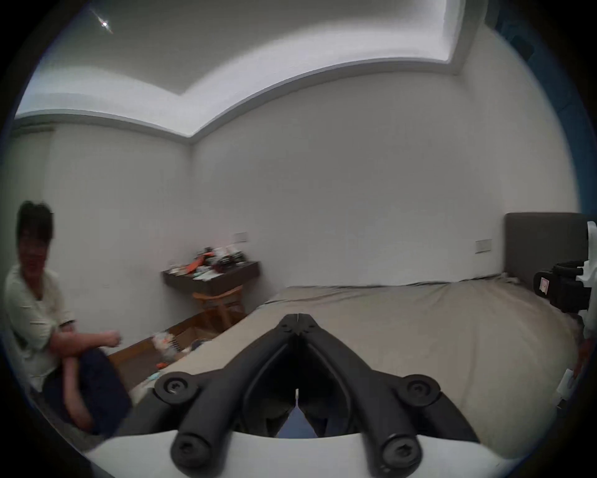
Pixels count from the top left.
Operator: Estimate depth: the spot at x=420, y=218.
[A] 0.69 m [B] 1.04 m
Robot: B
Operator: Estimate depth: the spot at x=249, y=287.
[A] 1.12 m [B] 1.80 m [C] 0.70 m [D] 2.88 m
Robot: B
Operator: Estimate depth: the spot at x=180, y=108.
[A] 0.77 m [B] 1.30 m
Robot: B
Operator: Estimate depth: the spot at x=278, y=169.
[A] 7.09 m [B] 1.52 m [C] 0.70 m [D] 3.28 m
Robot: B
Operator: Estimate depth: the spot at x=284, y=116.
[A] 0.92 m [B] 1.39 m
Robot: B
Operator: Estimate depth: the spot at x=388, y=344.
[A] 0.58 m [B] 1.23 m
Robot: A
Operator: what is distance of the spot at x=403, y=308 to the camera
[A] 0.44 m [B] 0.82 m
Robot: B
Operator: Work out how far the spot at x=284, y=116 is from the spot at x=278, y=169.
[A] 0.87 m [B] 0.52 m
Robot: B
